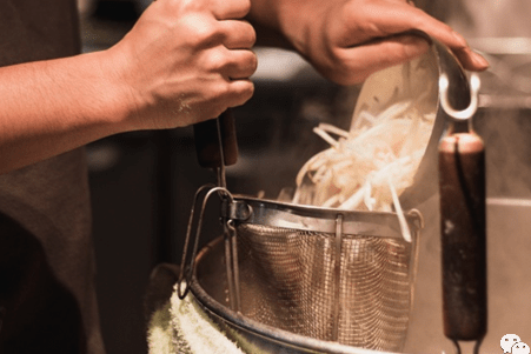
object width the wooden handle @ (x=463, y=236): 1 in
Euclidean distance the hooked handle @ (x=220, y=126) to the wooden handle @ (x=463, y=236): 9 in
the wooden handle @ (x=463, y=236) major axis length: 5 in
